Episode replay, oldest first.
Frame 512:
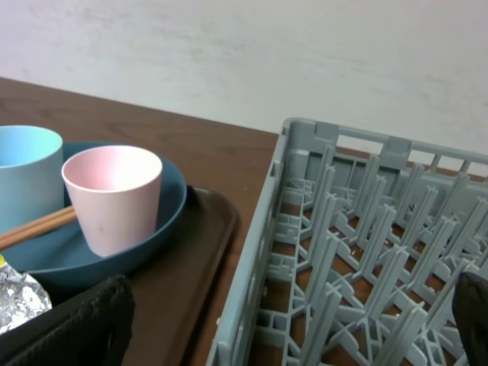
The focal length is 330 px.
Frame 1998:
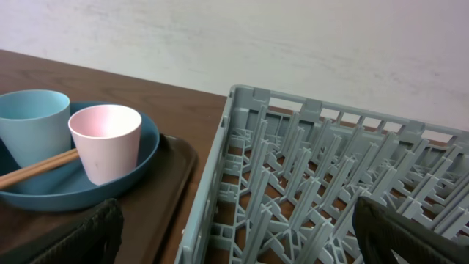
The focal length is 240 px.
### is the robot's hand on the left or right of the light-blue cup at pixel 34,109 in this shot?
Right

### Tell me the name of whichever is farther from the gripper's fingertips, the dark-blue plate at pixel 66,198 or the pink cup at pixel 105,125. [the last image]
The pink cup

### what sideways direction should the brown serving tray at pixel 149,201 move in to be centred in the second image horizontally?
Right

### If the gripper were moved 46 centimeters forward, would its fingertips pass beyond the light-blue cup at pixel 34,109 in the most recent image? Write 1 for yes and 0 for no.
1

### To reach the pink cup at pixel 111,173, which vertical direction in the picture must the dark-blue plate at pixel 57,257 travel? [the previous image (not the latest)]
Up

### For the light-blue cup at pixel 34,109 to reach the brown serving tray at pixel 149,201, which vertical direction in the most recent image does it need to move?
Down

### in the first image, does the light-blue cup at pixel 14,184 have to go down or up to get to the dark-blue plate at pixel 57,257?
Down

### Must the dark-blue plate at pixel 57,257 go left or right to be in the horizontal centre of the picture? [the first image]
Right

